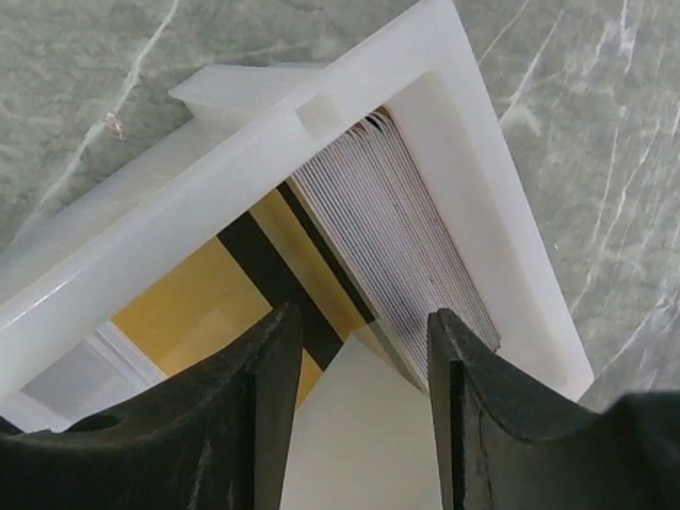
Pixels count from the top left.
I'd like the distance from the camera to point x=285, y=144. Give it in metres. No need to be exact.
0.10 metres.
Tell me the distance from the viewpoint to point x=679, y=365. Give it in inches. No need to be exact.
14 inches.
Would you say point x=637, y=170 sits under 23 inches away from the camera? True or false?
True.
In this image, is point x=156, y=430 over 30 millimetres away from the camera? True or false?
True.
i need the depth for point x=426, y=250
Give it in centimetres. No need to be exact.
16 centimetres.
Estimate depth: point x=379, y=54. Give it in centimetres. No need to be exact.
10 centimetres.
